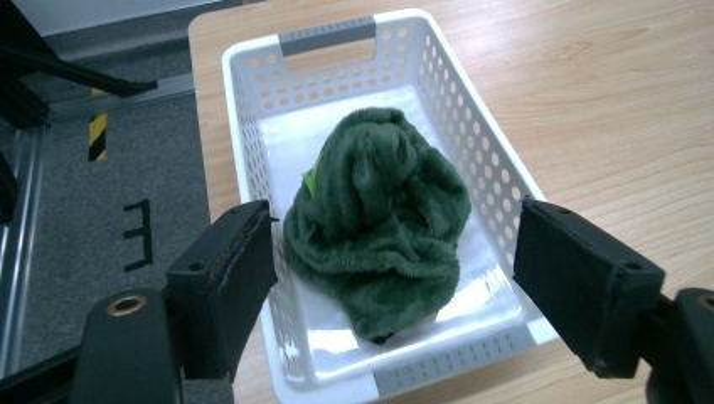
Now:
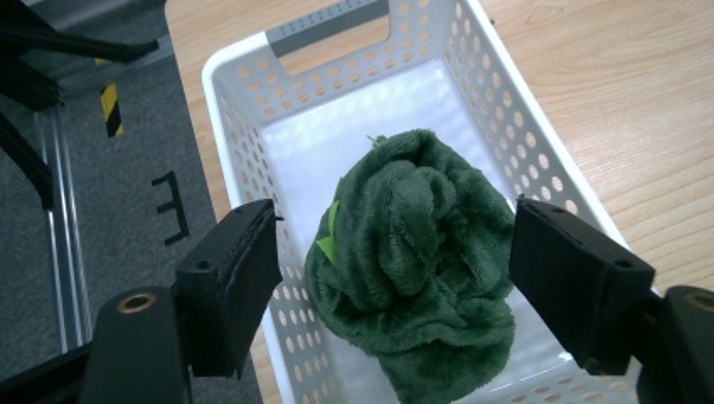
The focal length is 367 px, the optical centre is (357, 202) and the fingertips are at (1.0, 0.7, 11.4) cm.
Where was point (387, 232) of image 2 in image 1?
[361, 156]
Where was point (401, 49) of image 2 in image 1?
[382, 70]
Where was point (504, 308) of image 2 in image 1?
[450, 248]
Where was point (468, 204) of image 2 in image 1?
[426, 170]
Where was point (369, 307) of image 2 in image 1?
[338, 233]
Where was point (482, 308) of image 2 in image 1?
[432, 245]
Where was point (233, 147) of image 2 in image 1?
[241, 126]
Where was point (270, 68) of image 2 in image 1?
[276, 64]
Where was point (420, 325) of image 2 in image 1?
[381, 248]
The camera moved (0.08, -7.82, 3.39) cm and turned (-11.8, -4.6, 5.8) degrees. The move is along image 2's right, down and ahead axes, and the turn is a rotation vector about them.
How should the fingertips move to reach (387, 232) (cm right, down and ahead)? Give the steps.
In image 1: (361, 156)
Lens distortion: small
With the camera's turn undone = (361, 156) rotated by (11.8, 4.6, -5.8) degrees = (383, 74)
Disparity in y = 74 - 232 = -158 px
Pixels from centre = 74 - 202 = -128 px
Depth = (focal length * move down - pixels from centre * move ahead) / disparity = (367 * (-7.82) - (-128) * 3.39) / (-158) = (-2869.94 - (-433.92)) / (-158) = -2436.02 / (-158) = 15.4 cm
Right of the camera = (x - centre x) * depth / focal length = (387 - 357) * 15.4 / 367 = 1.3 cm
Down from the camera = (y - centre y) * depth / focal length = (232 - 202) * 15.4 / 367 = 1.3 cm
Offset = (right, down, depth) - fingertips = (1.3, 1.3, 15.4) - (1.0, 0.7, 11.4) = (0.3, 0.6, 4.0) cm
Between the fingers? no
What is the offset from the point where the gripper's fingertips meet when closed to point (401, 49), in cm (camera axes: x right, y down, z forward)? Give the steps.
In image 1: (382, 70)
Lens distortion: small
With the camera's turn undone = (382, 70) rotated by (11.8, 4.6, -5.8) degrees = (397, -29)
Disparity in y = -29 - 49 = -78 px
Pixels from centre = -29 - 202 = -231 px
Depth = (focal length * move down - pixels from centre * move ahead) / disparity = (367 * (-7.82) - (-231) * 3.39) / (-78) = (-2869.94 - (-783.09)) / (-78) = -2086.85 / (-78) = 26.8 cm
Right of the camera = (x - centre x) * depth / focal length = (401 - 357) * 26.8 / 367 = 3.2 cm
Down from the camera = (y - centre y) * depth / focal length = (49 - 202) * 26.8 / 367 = -11.2 cm
Offset = (right, down, depth) - fingertips = (3.2, -11.2, 26.8) - (1.0, 0.7, 11.4) = (2.2, -11.9, 15.4) cm
Between the fingers? no
